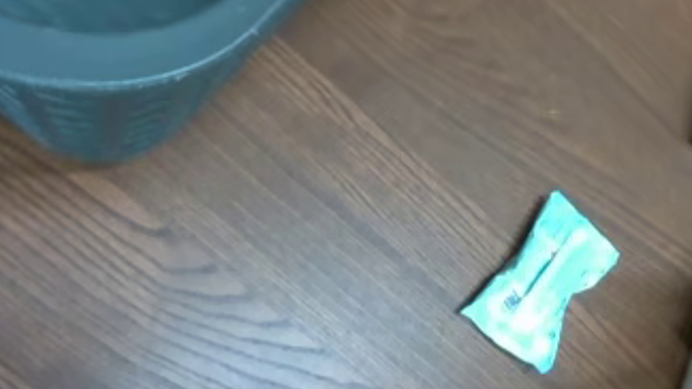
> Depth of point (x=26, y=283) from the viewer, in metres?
0.463 m
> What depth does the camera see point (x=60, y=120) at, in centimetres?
38.3 cm
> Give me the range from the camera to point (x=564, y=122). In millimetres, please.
599 mm
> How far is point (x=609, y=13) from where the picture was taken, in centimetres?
64.3 cm
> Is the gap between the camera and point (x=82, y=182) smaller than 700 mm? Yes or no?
yes
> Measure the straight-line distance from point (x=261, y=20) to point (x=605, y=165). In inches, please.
15.3 in
